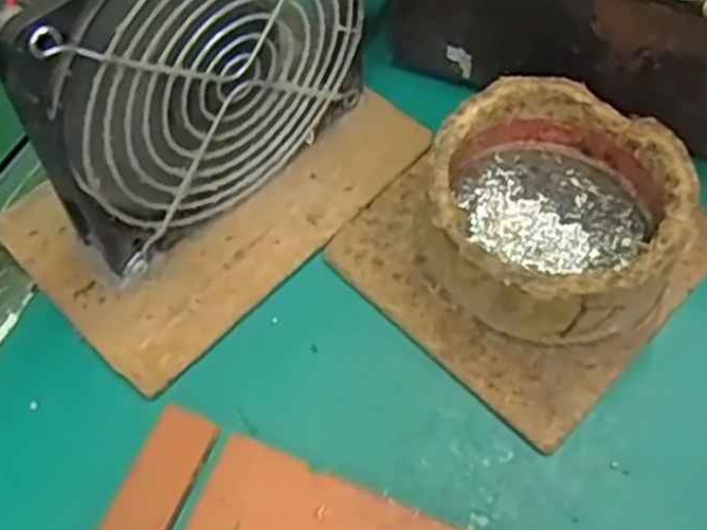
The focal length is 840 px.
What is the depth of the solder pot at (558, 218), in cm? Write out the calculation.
Edges: (416, 216), (696, 216)
Physical span ≈ 9.4 cm
Apparent span = 696 - 416 = 280 px
Distance = focal length · physical span / apparent span = 840 · 9.4 / 280 = 28.2 cm
